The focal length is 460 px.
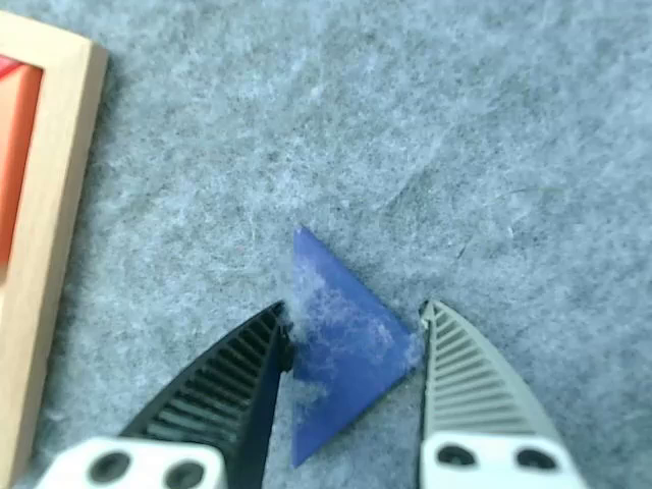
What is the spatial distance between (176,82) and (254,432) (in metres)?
0.083

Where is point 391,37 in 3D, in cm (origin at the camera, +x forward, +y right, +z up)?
(11.1, 1.6, 5.0)

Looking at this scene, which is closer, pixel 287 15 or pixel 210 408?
pixel 210 408

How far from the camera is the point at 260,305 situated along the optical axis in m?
0.123

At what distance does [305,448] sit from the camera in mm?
126

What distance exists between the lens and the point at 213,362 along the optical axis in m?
0.100

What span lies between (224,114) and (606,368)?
11.9 cm

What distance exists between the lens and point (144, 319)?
124 millimetres

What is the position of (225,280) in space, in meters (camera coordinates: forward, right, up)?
(0.122, -0.026, -0.010)

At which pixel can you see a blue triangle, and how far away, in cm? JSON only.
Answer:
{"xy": [341, 357], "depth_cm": 11.7}

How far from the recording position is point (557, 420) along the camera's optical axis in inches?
4.93

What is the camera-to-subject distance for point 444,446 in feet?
0.247

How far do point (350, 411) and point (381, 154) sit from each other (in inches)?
2.61

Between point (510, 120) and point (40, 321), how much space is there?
12.8cm

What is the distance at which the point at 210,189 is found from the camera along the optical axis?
4.64 inches

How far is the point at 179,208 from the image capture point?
0.119 metres

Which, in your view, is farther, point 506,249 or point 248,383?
point 506,249

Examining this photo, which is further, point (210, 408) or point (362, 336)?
point (362, 336)
